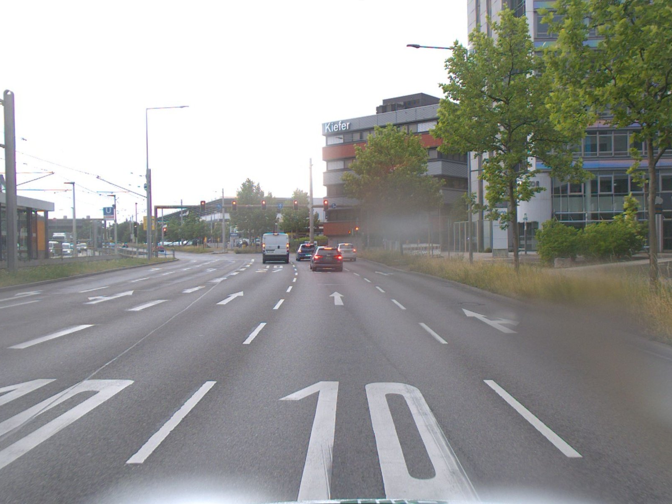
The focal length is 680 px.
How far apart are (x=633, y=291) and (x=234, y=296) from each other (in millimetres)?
12310

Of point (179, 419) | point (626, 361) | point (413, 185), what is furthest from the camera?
point (413, 185)

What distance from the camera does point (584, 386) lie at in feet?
25.6

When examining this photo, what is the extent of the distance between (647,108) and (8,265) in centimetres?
2507

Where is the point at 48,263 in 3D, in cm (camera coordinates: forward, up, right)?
(3367, -54, -1403)

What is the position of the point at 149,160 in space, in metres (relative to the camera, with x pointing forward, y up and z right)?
(52.15, 6.62, -14.22)

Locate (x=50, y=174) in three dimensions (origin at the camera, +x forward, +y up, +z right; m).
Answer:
(55.41, 5.95, -23.01)

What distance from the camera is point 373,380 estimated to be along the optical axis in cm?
814

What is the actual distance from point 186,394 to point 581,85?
942 centimetres

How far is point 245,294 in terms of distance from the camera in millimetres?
22242

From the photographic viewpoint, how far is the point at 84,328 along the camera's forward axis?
1308 centimetres

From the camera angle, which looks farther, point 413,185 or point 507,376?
point 413,185

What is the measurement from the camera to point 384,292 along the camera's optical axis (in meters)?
23.3

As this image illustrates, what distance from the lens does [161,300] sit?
19.8 m

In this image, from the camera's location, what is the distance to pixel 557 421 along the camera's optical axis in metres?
6.16

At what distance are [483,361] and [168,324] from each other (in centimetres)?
694

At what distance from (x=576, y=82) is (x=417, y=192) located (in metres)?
37.0

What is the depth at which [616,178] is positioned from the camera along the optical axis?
217ft

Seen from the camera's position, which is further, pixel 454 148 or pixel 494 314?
pixel 454 148

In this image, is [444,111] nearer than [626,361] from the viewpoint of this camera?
No

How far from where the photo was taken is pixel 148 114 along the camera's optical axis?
171ft

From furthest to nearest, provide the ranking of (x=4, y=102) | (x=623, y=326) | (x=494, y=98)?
(x=4, y=102) → (x=494, y=98) → (x=623, y=326)

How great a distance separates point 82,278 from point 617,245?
88.0 feet
